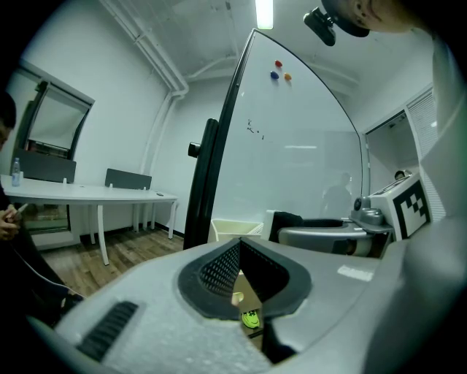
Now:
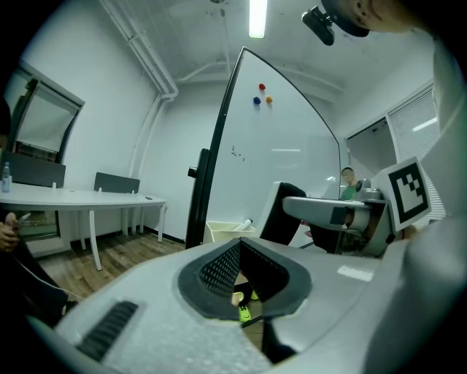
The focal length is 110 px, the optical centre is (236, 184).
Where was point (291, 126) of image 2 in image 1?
[313, 108]
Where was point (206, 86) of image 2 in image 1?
[217, 82]
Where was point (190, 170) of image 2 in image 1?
[191, 147]
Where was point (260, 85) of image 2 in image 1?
[277, 62]
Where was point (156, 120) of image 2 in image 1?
[167, 118]
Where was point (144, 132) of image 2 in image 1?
[156, 130]
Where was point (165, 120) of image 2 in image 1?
[176, 117]
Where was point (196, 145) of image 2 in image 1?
hidden
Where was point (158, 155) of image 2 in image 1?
[170, 152]
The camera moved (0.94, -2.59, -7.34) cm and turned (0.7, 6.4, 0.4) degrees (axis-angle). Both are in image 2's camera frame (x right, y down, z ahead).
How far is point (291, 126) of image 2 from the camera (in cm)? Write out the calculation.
Same point in image 1: (313, 108)
Lens distortion: too large to triangulate
Depth ≈ 41.6 cm
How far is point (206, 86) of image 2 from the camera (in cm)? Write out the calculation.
Same point in image 1: (217, 82)
Lens distortion: too large to triangulate
Depth ≈ 186.2 cm
